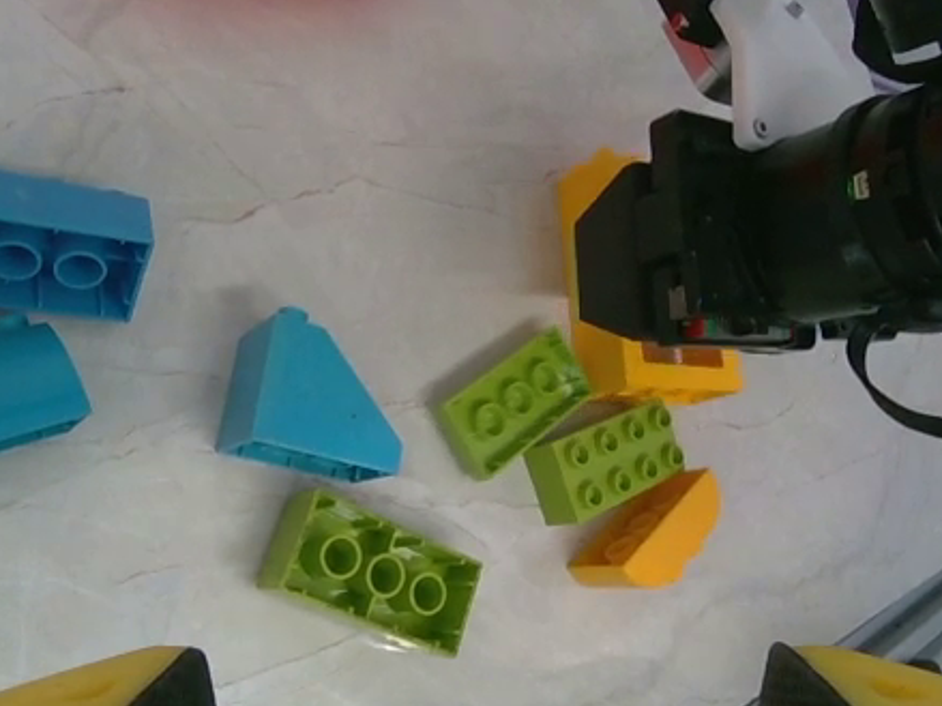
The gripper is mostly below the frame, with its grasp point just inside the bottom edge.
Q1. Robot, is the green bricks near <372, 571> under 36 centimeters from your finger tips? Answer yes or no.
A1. Yes

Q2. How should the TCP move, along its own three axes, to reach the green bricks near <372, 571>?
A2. Left 3.5 centimeters, down 10.1 centimeters, forward 14.5 centimeters

